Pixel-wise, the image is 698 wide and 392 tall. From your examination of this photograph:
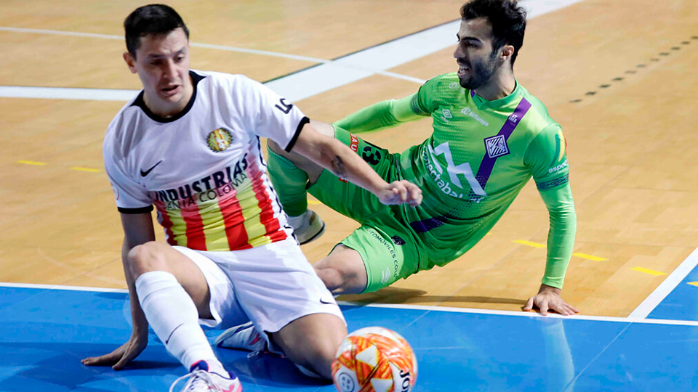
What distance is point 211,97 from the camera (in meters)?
8.35

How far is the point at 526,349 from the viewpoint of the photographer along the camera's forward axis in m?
9.05

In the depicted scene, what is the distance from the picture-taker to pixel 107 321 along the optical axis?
994cm

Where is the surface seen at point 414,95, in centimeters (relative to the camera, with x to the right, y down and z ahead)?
(36, -55, 1063)

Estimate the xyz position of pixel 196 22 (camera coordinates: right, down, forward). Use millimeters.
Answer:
(-2343, -2667, 29797)

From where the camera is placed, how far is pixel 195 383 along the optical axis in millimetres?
7230

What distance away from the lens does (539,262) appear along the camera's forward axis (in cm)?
1136

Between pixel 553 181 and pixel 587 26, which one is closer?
pixel 553 181

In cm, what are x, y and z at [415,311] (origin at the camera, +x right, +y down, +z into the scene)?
(35, 60, 1007)

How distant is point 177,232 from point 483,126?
6.06 ft

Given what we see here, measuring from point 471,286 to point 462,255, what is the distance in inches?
41.0

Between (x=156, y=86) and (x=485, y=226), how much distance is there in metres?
3.04

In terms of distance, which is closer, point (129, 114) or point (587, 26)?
point (129, 114)

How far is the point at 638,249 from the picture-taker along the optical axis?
1162cm

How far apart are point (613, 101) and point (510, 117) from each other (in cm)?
973

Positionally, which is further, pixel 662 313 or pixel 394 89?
pixel 394 89

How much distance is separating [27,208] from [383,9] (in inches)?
711

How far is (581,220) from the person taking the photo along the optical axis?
12.7m

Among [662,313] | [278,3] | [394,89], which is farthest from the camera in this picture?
[278,3]

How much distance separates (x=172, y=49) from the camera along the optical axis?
777cm

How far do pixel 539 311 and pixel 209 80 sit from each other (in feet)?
7.91

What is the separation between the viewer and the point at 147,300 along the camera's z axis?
7.61 metres

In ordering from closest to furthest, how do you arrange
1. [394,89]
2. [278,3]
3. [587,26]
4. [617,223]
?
[617,223]
[394,89]
[587,26]
[278,3]
